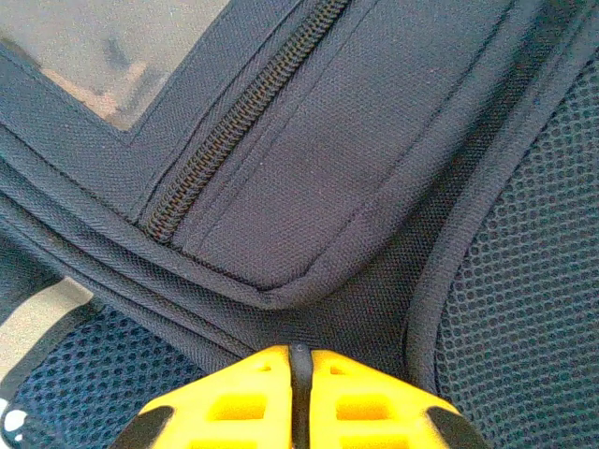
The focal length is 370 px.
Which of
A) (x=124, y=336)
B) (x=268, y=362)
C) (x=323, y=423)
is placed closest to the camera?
(x=323, y=423)

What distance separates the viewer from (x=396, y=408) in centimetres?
6.6

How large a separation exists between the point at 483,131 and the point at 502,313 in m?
0.054

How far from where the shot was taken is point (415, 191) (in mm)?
103

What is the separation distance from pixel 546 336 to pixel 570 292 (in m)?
0.012

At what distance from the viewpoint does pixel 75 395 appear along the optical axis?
10.8 centimetres

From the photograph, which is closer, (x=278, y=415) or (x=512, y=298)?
(x=278, y=415)

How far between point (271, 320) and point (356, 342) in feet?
0.088

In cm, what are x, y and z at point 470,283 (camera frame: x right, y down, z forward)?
(4.1, 1.4, 8.8)

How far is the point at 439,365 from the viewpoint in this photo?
8.7cm

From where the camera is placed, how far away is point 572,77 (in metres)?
0.086

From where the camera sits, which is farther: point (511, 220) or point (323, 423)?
point (511, 220)

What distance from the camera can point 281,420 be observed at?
6.0 centimetres

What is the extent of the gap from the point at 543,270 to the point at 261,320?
2.97 inches

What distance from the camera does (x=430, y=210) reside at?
109 millimetres

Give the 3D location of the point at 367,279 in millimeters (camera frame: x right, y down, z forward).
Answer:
(20, 17, 110)

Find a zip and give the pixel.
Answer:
[234,122]

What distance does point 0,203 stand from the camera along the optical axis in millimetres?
109
